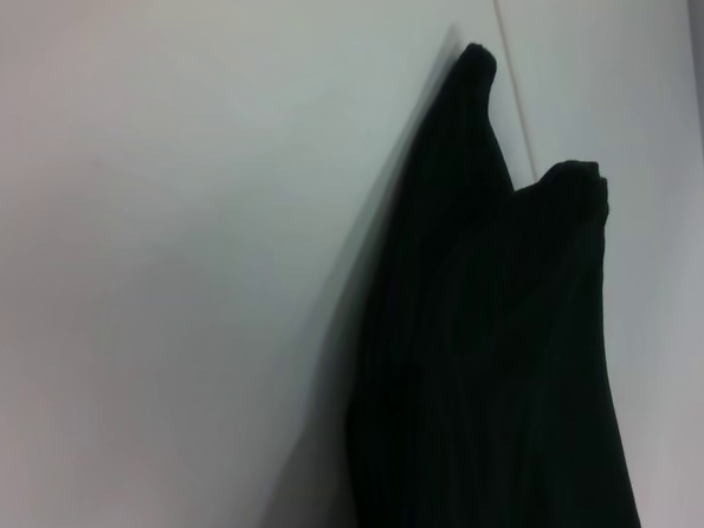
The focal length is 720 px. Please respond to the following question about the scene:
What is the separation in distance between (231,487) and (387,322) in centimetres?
6.2

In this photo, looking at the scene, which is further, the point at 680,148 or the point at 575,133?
the point at 680,148

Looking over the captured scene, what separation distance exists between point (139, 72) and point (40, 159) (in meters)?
0.03

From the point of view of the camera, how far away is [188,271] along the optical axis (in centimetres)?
13.6

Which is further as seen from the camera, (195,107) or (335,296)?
(335,296)

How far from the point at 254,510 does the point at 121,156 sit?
77mm

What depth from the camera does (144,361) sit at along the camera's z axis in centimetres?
12.6

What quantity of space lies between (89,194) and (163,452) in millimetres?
48

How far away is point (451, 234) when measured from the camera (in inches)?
9.08

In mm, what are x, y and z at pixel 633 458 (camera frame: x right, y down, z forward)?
(180, 125, 468)

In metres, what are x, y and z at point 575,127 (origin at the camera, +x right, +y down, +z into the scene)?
(0.115, -0.071, 0.377)

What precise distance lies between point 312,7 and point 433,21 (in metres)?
0.07

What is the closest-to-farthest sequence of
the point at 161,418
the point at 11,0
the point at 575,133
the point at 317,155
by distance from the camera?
the point at 11,0
the point at 161,418
the point at 317,155
the point at 575,133

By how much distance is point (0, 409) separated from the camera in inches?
4.07

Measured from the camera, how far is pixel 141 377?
0.12 meters

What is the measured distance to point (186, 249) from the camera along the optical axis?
0.445 feet

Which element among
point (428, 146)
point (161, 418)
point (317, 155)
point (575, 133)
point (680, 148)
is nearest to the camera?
point (161, 418)

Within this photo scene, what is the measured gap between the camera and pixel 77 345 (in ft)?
0.38

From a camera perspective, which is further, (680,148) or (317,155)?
(680,148)

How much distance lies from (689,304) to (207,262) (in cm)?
67.4

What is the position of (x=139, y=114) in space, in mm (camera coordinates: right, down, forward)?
(-37, -26, 127)

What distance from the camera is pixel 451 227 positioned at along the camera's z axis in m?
0.23

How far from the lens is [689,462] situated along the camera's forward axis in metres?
0.67
